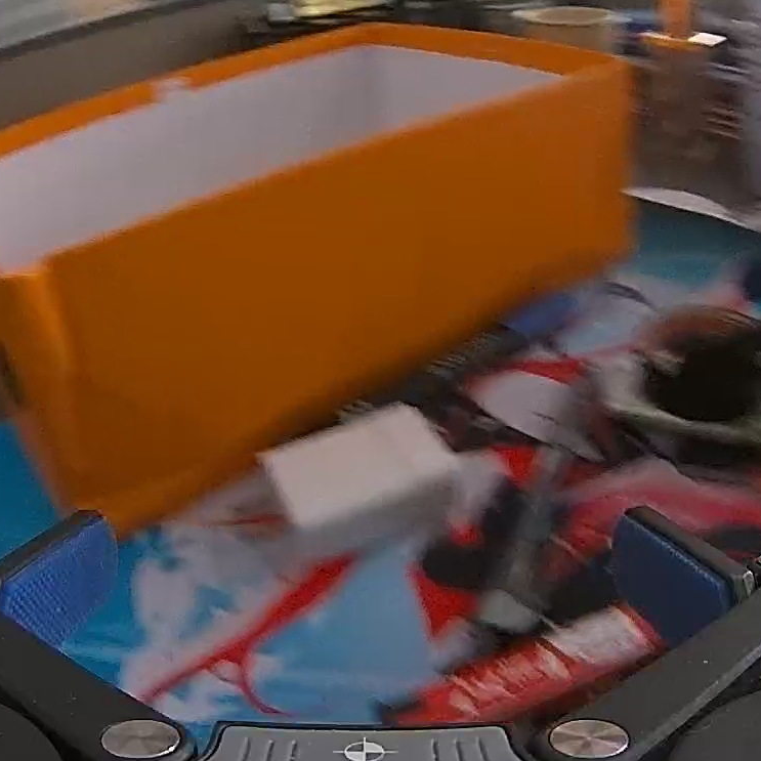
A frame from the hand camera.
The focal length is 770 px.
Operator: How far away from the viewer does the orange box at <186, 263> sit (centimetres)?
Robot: Depth: 21.9 centimetres.
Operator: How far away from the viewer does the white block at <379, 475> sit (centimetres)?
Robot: Depth: 23.2 centimetres.
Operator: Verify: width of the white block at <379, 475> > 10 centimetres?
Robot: No
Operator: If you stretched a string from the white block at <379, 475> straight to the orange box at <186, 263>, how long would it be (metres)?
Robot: approx 0.086 metres
